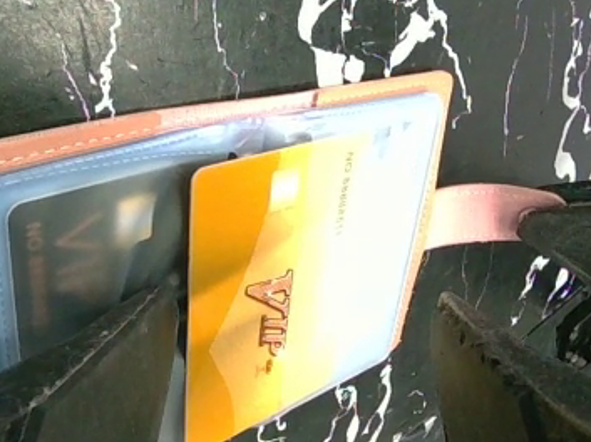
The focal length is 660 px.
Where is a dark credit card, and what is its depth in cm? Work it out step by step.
Position in the image: (89, 246)
Endpoints: (13, 282), (181, 243)
Size in the image = √((181 - 13)² + (282 - 243)²) = 172 px
Real size ≈ 3.7 cm
Distance from the camera = focal length · real size / size in the image = 660 · 3.7 / 172 = 14.2 cm
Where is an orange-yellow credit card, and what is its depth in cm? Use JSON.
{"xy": [287, 218], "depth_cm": 16.3}
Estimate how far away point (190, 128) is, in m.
0.139
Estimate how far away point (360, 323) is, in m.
0.208
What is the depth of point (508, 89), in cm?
23.2
